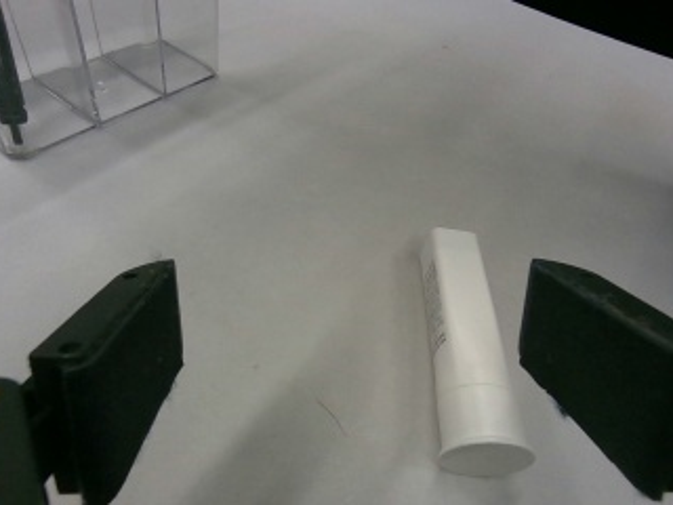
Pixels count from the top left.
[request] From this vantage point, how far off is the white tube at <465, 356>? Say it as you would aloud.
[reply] fifteen centimetres
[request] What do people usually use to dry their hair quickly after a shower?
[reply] A hair dryer
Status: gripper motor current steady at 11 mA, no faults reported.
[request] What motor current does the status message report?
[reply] 11 mA
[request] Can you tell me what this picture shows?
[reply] A white tube lies between two black gripper fingers, with a clear divided container holding a dark pen-like object behind it.
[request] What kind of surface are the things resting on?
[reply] They are on a plain, pale surface.
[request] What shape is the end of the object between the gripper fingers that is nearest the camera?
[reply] Its near end is round, like a flat disc.
